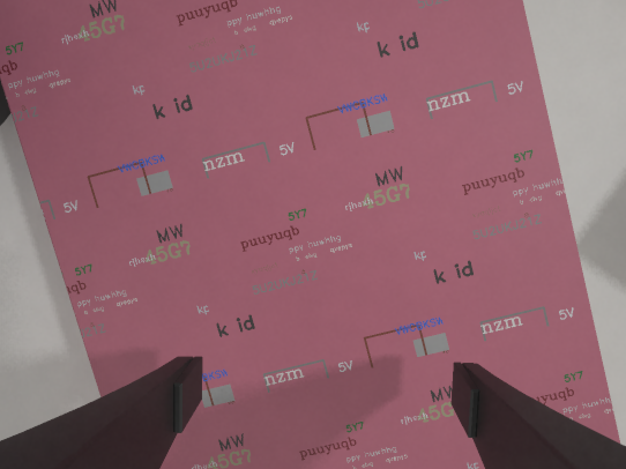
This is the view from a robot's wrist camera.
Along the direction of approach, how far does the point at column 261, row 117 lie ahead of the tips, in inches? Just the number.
1.0
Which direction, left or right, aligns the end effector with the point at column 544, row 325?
right
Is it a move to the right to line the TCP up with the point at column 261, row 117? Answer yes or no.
No
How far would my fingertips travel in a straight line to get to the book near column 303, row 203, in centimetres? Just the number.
5.1
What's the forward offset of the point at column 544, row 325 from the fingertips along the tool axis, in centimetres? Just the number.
2.0
